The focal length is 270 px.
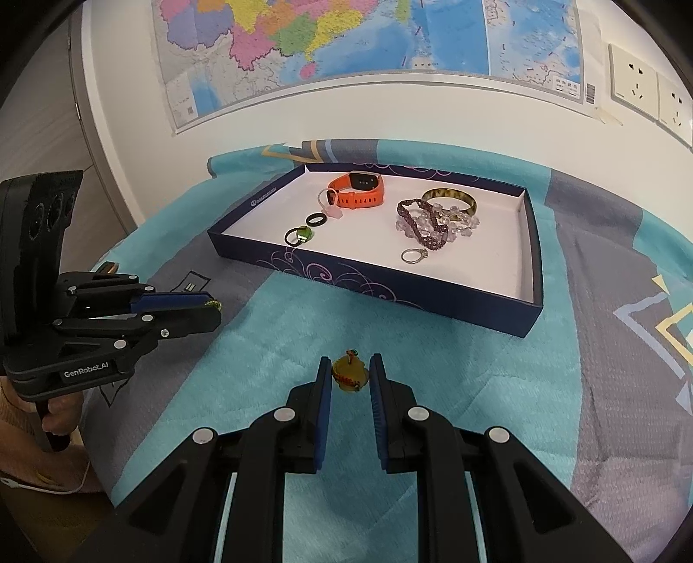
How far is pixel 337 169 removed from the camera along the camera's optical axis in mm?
331

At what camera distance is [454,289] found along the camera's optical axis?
148 mm

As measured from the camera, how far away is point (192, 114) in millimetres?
465

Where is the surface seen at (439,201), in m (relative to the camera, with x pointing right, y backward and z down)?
(0.103, -0.275, -0.111)

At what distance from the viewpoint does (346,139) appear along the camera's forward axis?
0.38 meters

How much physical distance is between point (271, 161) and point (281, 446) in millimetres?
508

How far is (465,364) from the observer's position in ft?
0.47

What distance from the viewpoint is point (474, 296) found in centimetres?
14.5

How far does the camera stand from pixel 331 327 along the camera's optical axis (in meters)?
0.18

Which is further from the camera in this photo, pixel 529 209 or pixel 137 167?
pixel 137 167

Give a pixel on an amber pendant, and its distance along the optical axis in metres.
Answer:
(350,373), 0.118 metres

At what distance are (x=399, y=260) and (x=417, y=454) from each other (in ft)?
0.55

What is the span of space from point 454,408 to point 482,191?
24.2cm

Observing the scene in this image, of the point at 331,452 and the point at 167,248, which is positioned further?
the point at 167,248

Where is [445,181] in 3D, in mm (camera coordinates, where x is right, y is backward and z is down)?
(112, -274, -137)

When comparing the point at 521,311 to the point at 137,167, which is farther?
the point at 137,167

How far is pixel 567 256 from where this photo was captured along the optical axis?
19.0 centimetres

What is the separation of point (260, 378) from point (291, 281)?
8.8cm
